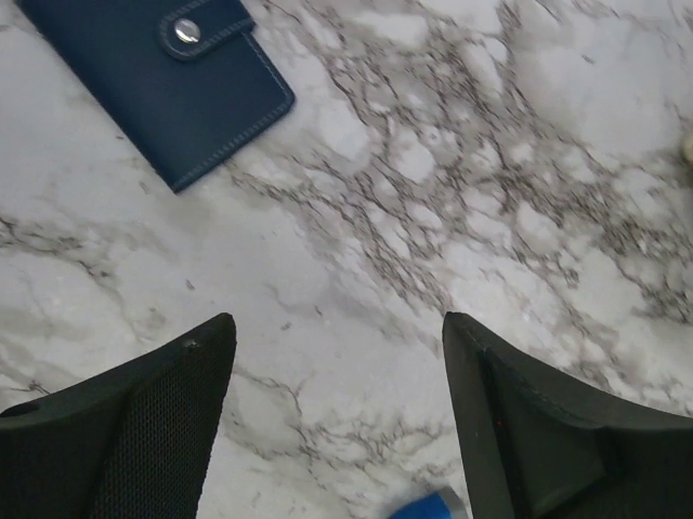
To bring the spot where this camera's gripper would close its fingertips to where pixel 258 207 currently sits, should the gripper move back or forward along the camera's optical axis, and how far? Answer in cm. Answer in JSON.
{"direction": "forward", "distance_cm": 10.0}

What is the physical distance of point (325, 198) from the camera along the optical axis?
25.6cm

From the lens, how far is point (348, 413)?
274 millimetres

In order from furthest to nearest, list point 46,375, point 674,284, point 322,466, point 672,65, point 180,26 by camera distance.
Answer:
point 674,284 > point 672,65 > point 322,466 > point 46,375 > point 180,26

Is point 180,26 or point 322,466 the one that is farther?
point 322,466

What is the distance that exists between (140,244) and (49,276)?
45mm

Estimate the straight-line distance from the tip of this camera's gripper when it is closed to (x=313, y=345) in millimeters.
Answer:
120

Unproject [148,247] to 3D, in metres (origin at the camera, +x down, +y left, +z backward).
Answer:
(-0.006, 0.100, -0.240)

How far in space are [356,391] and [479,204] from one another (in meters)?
0.132

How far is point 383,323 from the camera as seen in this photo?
0.893ft

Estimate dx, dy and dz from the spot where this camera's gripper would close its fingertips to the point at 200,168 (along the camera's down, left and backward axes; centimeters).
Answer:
(-6.3, 6.6, -7.4)

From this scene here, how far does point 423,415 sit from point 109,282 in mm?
192

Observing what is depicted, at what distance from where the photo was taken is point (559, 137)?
0.928 ft

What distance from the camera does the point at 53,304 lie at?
23.3 cm

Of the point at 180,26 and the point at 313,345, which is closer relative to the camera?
the point at 180,26

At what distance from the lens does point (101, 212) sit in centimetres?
23.3

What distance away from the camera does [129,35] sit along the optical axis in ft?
0.687

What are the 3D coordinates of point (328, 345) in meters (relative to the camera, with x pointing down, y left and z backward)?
(0.049, 0.010, -0.266)

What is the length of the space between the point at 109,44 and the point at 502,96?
0.673 ft

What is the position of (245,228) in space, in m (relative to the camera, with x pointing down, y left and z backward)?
(-0.016, 0.053, -0.249)

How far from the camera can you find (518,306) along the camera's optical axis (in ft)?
0.952

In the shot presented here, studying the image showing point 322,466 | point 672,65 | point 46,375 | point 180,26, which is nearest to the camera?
point 180,26

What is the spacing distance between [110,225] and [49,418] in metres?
0.186

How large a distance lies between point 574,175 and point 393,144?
120mm

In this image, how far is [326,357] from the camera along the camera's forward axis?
26.7 centimetres

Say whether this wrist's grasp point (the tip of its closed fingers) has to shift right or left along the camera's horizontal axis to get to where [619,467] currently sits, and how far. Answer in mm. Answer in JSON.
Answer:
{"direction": "right", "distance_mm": 33}
